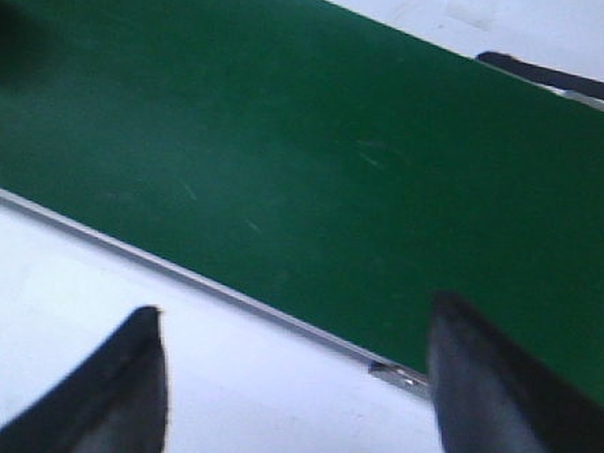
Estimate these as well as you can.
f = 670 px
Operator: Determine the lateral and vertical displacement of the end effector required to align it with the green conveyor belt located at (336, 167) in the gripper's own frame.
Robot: 0.019 metres right / 0.036 metres down
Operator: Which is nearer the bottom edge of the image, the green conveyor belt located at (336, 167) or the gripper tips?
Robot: the gripper tips
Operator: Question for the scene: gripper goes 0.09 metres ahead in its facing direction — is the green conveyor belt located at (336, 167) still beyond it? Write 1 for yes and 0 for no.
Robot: 1
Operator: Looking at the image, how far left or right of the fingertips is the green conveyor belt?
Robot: 0.019 metres right
